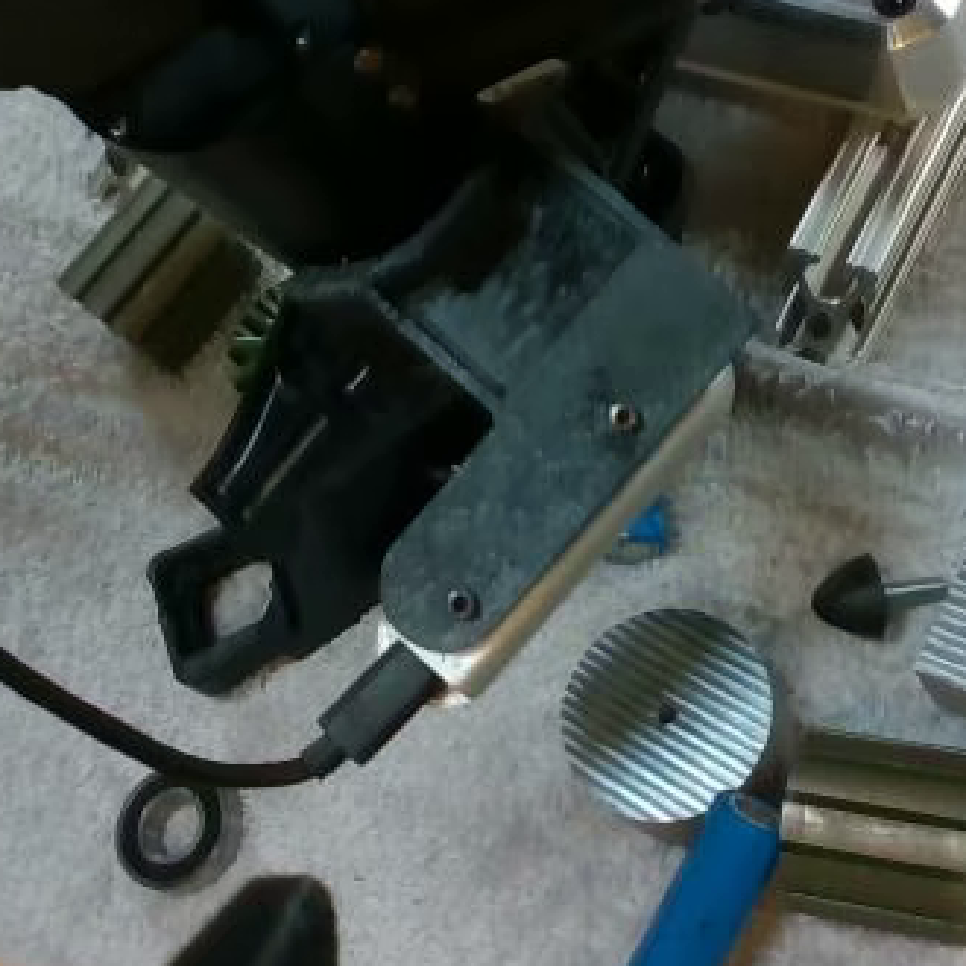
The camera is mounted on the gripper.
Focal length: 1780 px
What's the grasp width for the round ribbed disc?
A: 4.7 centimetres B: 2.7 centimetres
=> A
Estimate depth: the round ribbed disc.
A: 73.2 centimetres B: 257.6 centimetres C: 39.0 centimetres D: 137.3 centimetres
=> C
